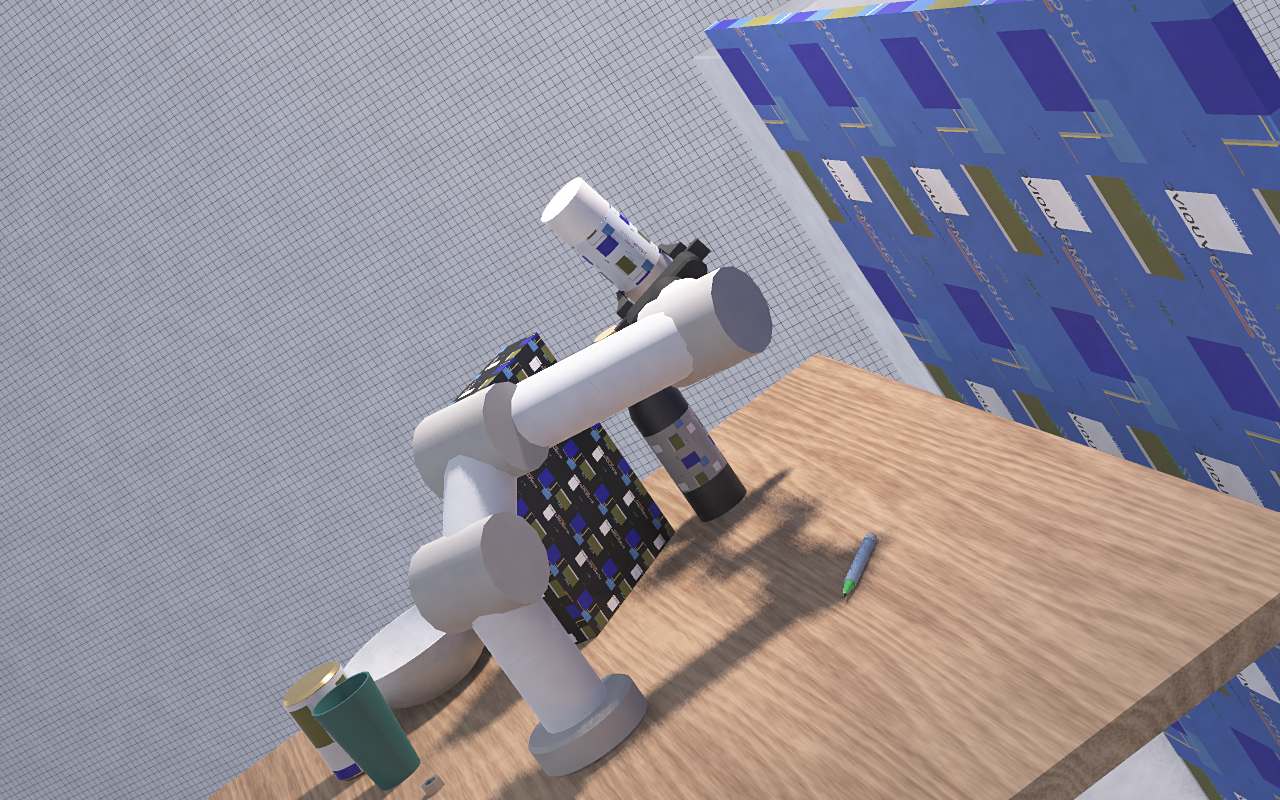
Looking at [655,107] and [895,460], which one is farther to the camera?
[655,107]

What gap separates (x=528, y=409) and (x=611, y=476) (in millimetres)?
395

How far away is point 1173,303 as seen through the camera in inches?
86.60

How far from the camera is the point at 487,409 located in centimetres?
237.5

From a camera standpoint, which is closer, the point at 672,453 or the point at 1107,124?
the point at 1107,124

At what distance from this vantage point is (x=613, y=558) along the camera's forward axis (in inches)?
107.73

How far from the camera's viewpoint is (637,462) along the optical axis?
5.386 metres

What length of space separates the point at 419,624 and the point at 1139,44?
1.318 meters

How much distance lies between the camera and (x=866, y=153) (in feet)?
9.079

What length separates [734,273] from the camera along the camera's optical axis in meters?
2.435

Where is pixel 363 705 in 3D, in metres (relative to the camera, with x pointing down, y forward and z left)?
(0.310, 2.617, 0.280)

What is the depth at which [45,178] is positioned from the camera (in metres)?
5.550

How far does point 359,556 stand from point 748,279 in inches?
134.08

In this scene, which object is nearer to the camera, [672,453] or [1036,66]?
[1036,66]

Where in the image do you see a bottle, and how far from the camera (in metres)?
(686, 451), 2.764 metres

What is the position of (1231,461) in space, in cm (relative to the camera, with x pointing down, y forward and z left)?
(5.6, 233.7, -53.6)

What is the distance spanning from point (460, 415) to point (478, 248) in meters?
2.904

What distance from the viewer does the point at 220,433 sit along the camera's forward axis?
5.713 meters
